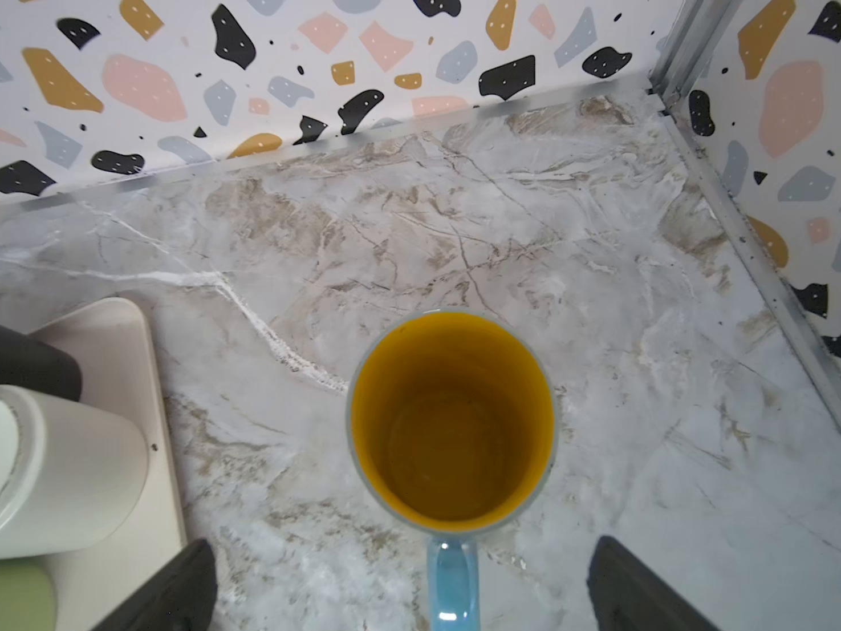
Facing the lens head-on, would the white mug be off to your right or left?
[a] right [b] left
[a]
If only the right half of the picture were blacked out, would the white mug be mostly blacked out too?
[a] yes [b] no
[b]
